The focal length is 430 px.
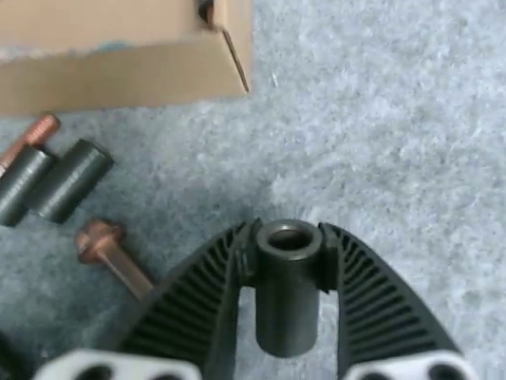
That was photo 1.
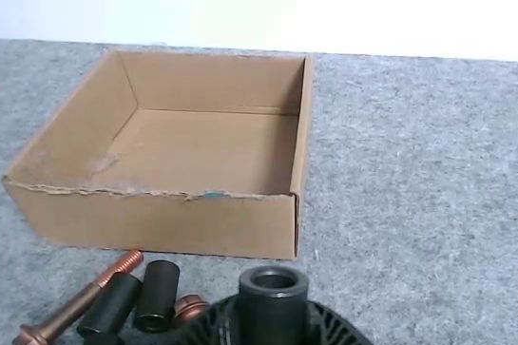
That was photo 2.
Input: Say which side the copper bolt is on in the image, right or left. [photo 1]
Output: left
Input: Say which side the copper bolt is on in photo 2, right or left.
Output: left
